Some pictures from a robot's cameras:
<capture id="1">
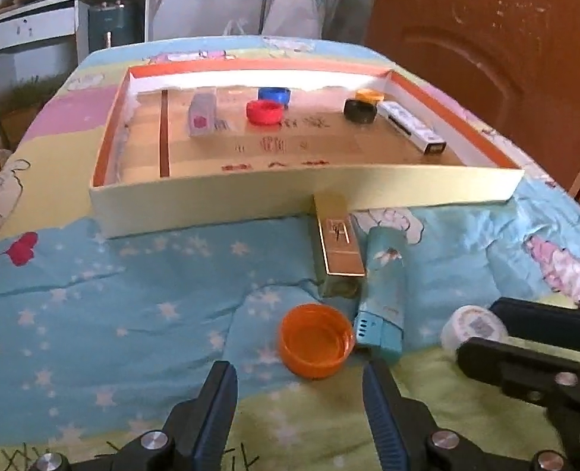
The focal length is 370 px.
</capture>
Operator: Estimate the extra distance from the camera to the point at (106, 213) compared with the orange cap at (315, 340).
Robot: approximately 27 mm
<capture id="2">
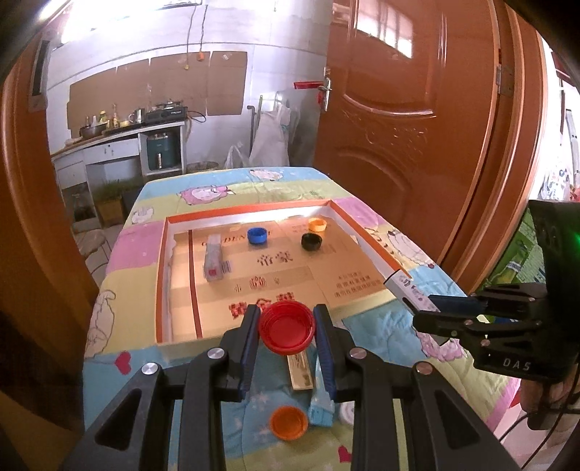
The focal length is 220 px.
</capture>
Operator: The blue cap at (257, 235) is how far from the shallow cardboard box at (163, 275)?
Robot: approximately 155 mm
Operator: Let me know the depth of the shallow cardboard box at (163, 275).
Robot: approximately 238 mm
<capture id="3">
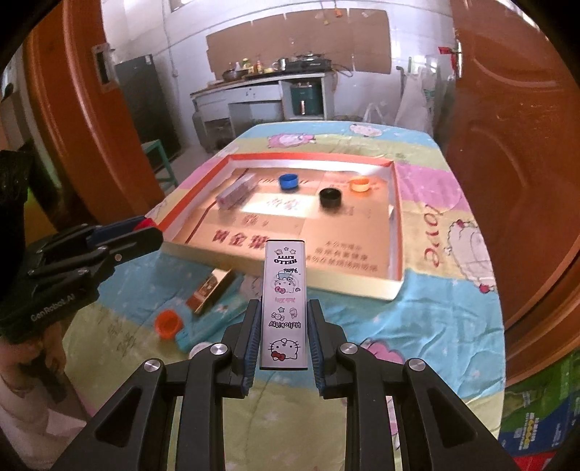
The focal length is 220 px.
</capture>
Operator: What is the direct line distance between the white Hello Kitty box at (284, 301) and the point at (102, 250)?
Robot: approximately 119 mm
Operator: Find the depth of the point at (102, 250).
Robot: approximately 106 mm
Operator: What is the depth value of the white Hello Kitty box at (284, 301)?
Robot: approximately 119 mm
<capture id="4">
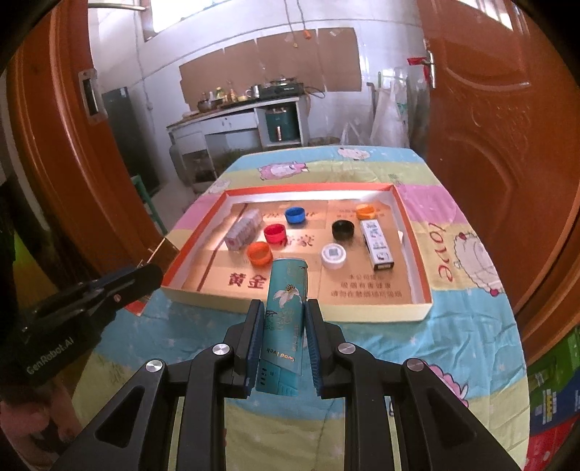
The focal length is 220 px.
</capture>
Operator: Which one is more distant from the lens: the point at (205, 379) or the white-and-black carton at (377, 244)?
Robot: the white-and-black carton at (377, 244)
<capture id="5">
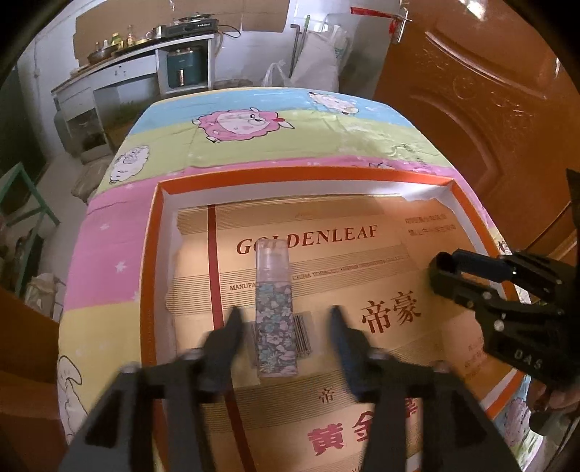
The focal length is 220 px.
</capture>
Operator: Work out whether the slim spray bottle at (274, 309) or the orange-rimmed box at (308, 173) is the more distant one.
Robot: the orange-rimmed box
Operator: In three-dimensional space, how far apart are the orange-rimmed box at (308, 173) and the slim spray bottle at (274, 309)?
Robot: approximately 108 mm
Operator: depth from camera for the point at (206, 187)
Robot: approximately 153 mm
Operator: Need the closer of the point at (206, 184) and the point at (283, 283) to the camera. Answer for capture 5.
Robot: the point at (283, 283)
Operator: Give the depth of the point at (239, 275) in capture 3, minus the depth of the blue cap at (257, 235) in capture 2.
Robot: -106 mm
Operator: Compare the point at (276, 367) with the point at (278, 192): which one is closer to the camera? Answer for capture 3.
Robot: the point at (276, 367)
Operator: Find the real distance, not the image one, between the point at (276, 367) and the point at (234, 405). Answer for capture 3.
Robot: approximately 89 mm
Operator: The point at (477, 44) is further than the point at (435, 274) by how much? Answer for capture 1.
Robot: approximately 475 mm
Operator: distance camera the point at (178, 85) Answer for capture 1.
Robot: approximately 346 mm
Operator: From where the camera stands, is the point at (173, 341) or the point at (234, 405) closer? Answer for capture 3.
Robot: the point at (234, 405)
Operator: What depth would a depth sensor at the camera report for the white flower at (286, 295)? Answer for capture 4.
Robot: approximately 122 mm
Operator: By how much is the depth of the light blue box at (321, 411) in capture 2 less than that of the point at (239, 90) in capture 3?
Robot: 1291 mm
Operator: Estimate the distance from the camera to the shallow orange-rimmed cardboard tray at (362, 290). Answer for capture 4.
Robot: approximately 228 mm
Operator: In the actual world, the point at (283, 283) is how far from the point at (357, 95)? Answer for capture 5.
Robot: approximately 1474 mm
